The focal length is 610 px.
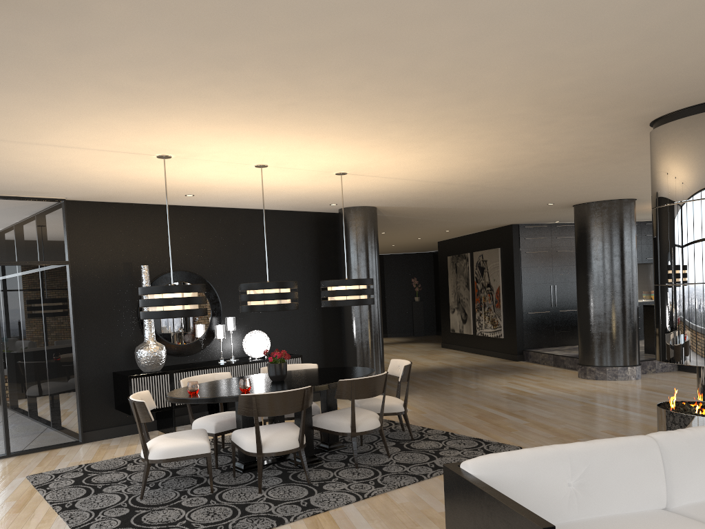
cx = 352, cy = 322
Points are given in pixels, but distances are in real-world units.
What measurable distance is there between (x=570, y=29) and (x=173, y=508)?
3.98 m

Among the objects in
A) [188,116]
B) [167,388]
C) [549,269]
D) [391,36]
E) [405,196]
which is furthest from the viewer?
[549,269]

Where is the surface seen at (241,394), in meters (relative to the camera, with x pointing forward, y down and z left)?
(4.94, 0.58, 0.90)

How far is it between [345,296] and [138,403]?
2.20 m

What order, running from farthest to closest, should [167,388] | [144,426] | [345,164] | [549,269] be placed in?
[549,269] > [167,388] > [345,164] > [144,426]

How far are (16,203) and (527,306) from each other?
9.13 meters

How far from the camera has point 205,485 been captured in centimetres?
502

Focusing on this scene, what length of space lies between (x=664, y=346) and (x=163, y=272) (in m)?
5.51

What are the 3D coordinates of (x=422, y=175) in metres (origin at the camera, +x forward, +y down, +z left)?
(6.38, -1.55, -0.73)

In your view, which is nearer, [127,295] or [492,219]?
[127,295]

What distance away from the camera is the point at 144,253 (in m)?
7.28

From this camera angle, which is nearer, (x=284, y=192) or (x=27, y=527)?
(x=27, y=527)

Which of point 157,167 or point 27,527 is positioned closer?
point 27,527

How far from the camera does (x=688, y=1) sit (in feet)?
8.68

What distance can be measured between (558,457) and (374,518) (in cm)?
180

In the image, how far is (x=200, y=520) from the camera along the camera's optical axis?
4.24 m

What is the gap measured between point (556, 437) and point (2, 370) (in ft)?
18.8

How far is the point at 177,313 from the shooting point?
188 inches

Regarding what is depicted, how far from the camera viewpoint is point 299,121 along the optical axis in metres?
4.17

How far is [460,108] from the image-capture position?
160 inches

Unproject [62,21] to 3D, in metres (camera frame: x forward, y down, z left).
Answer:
(2.53, -1.25, 1.21)

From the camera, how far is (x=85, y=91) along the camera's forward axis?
3370 millimetres

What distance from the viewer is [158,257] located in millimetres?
7383
